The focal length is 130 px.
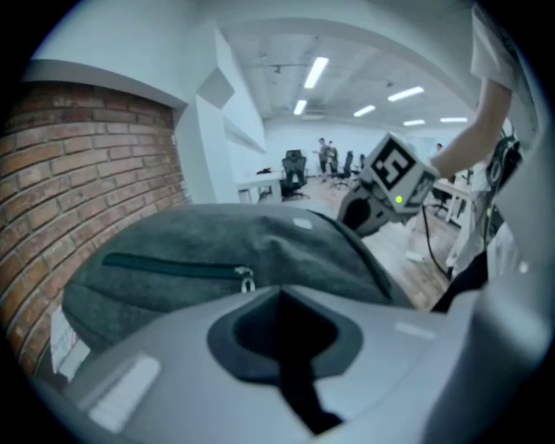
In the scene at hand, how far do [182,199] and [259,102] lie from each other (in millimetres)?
4209

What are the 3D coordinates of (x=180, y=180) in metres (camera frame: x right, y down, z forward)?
(-0.620, -0.275, 0.700)

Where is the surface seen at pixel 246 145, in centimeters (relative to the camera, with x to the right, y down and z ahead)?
(-65.0, -164.9, 245.3)

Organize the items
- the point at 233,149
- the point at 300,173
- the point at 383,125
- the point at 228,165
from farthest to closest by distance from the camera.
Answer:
the point at 383,125 > the point at 300,173 > the point at 233,149 > the point at 228,165

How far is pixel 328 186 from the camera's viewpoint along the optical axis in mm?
3691

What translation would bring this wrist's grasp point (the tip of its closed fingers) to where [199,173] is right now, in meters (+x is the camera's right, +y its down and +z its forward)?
(-0.504, -0.377, 0.618)

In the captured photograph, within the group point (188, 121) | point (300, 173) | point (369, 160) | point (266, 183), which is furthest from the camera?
point (300, 173)

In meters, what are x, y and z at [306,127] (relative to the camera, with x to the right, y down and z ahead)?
(1.085, -3.622, 4.208)

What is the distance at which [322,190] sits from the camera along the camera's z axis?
3.46 m

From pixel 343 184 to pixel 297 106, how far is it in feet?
9.84

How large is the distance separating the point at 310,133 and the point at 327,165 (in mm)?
1503

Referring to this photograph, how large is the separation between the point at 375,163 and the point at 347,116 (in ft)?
19.90

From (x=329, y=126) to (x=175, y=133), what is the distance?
5386 millimetres

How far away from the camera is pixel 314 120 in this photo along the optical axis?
13.388 ft

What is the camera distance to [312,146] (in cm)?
444.5

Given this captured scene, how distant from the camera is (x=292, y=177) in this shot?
2591 millimetres

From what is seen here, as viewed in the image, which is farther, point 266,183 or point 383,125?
point 383,125

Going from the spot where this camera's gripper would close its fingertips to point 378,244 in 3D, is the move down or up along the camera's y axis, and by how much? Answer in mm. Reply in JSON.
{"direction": "down", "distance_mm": 269}

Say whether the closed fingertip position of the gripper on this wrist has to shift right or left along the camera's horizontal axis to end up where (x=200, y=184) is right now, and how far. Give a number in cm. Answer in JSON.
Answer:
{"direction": "left", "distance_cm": 51.0}

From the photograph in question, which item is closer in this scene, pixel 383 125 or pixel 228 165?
pixel 228 165

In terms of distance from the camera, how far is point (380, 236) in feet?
6.02

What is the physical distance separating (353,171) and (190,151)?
4420mm

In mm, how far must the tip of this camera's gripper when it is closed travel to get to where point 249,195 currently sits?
2131

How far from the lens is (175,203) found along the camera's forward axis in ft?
2.15

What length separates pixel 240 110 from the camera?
1558mm

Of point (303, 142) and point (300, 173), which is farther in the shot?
point (303, 142)

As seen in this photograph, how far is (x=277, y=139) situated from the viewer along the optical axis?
14.508 ft
